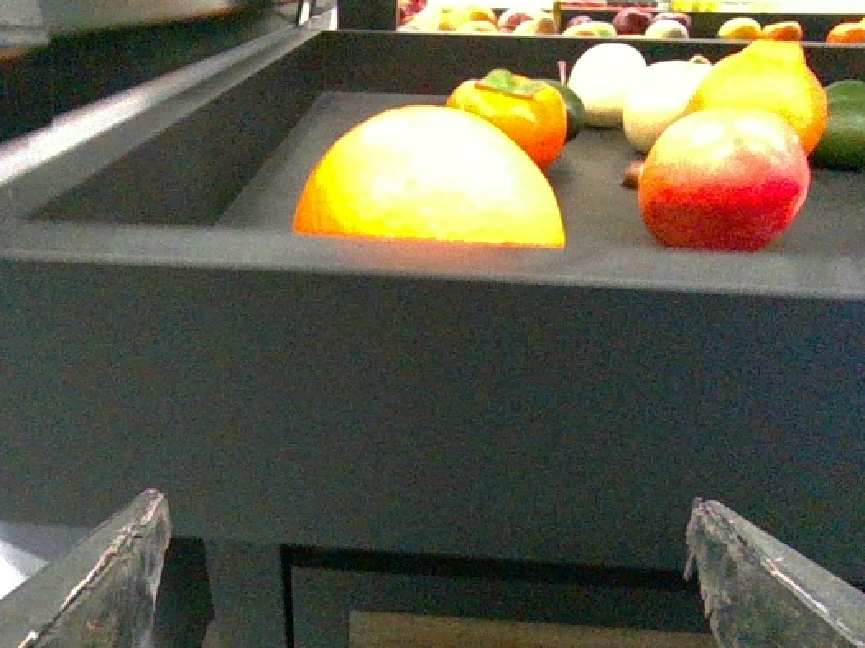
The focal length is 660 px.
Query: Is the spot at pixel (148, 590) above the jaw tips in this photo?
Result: no
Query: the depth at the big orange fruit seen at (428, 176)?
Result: approx. 0.199 m
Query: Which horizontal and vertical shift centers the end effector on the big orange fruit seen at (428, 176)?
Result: right by 0.009 m, up by 0.023 m
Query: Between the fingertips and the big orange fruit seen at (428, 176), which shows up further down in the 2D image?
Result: the fingertips
